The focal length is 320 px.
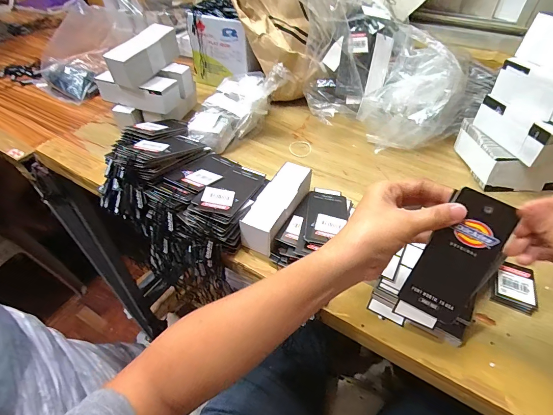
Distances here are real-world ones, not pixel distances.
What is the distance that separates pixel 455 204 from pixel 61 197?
24.89 inches

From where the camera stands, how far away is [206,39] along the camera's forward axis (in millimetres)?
608

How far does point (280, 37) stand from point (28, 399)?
2.138 ft

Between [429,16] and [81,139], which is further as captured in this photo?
[429,16]

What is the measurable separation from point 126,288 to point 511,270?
842 mm

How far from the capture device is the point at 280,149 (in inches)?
20.34

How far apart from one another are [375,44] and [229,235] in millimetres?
435

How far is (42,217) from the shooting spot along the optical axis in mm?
1172

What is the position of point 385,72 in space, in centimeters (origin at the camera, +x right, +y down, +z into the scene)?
(19.6, -24.3, 57.1)

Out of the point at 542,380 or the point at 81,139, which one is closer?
the point at 542,380

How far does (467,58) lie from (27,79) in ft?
3.032

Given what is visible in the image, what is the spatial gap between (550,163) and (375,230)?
0.369 metres

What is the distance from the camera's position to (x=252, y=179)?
0.414 m

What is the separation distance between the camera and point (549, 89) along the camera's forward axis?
0.382m

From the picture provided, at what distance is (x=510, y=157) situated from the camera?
16.91 inches

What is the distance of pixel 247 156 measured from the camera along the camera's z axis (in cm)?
50.0

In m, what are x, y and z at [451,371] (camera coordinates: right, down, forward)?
(0.156, 0.146, 0.281)

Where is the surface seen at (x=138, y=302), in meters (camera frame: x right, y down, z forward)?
(-0.391, 0.269, 0.895)

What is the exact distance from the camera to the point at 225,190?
1.234ft

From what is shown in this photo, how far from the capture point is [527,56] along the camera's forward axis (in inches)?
15.89

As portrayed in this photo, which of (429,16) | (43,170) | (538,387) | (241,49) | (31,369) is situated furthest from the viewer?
(429,16)

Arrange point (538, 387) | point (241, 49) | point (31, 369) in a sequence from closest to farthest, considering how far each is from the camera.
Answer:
point (538, 387), point (31, 369), point (241, 49)

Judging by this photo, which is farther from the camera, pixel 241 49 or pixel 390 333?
pixel 241 49
